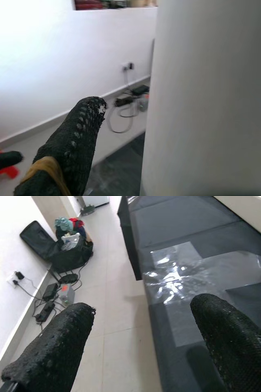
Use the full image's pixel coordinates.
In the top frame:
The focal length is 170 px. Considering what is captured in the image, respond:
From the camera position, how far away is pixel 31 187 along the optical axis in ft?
0.485

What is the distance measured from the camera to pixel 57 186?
0.492 feet
